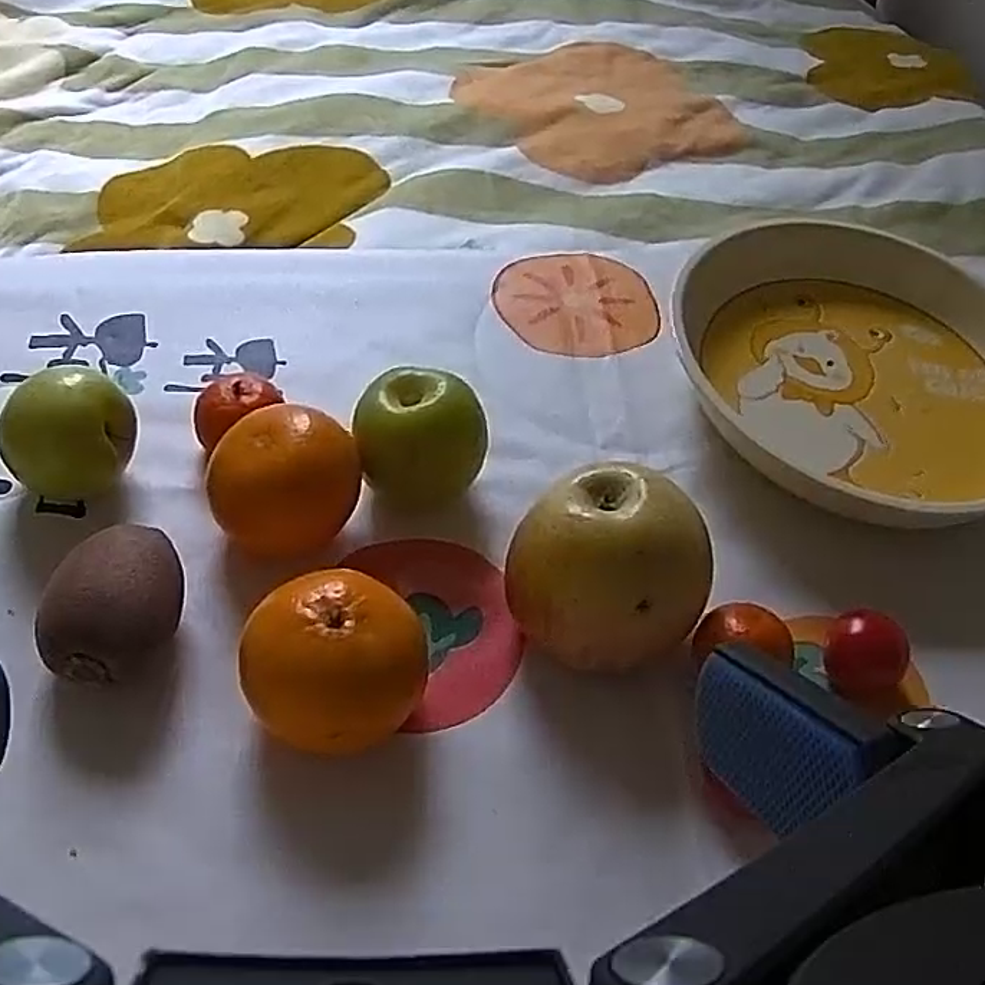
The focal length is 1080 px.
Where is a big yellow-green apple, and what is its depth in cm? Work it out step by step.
Location: (609, 569)
Edge pixels: (514, 616), (704, 521)
Size in pixels = √((704 − 514)² + (616 − 521)²) = 212 px
Actual size ≈ 7.2 cm
Depth = focal length × actual size / size in pixels = 1080 × 7.2 / 212 = 36.7 cm
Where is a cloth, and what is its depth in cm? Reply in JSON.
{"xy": [875, 569], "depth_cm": 39.5}
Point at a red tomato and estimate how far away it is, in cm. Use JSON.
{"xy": [867, 655], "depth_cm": 34.4}
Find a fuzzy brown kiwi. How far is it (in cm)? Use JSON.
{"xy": [109, 605], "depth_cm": 34.9}
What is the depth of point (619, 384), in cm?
47.3
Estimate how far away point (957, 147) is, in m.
0.936
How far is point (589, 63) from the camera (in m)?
1.082
